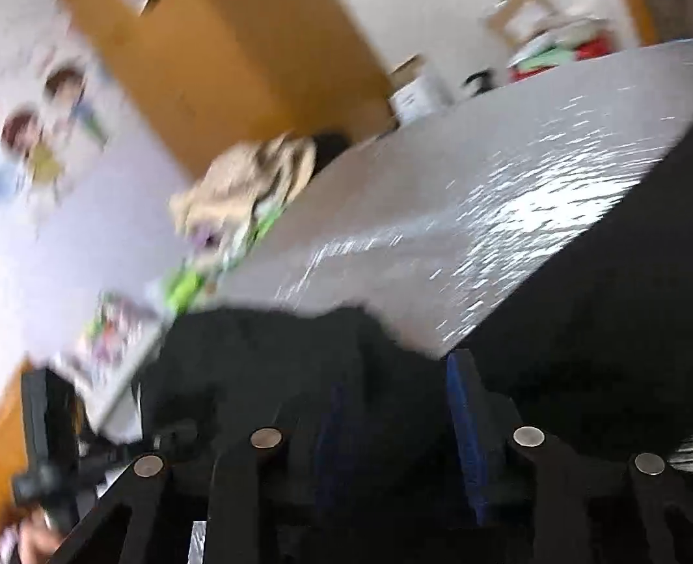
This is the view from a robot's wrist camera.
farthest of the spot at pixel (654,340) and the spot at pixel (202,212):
spot at pixel (202,212)
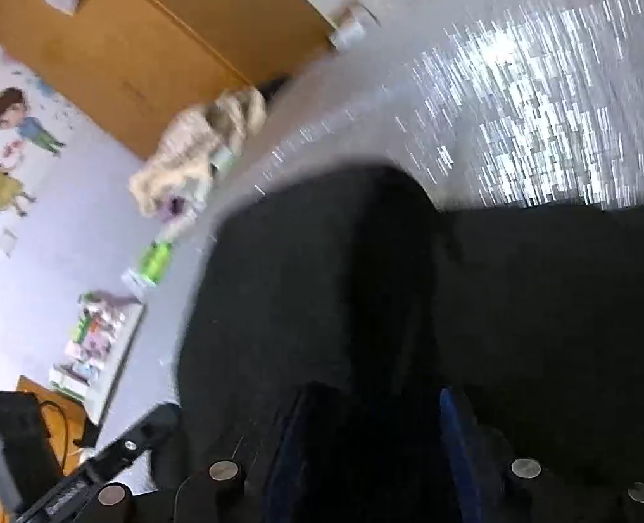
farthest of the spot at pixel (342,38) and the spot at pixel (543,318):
spot at pixel (342,38)
